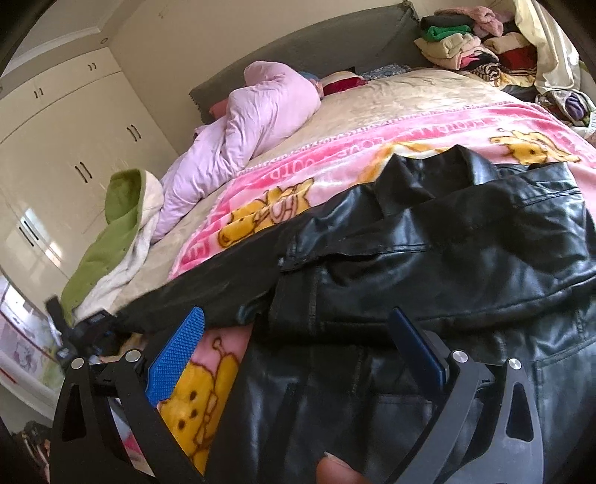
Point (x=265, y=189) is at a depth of 20.3 inches.
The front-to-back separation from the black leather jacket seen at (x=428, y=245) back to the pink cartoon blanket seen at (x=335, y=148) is 11.9 inches.
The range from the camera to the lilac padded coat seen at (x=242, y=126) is 28.4 inches.
